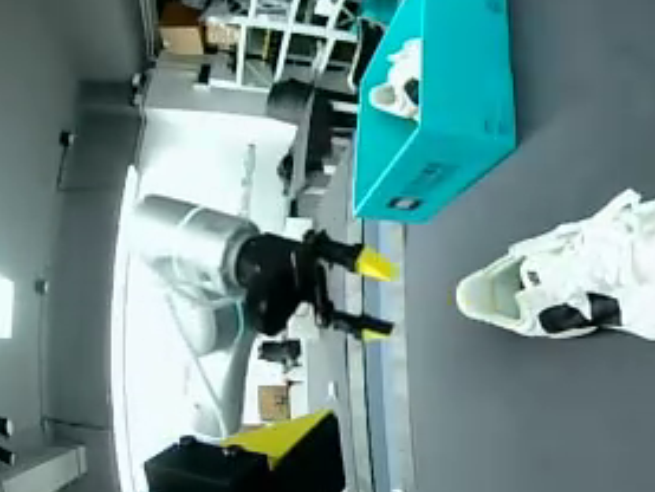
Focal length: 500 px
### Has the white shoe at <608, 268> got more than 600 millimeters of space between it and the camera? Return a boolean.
false

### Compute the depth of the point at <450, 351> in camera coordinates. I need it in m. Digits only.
0.788

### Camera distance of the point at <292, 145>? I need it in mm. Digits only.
5183

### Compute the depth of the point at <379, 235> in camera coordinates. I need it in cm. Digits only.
144.7

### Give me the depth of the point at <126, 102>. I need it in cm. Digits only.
514.6

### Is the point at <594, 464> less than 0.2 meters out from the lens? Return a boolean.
false

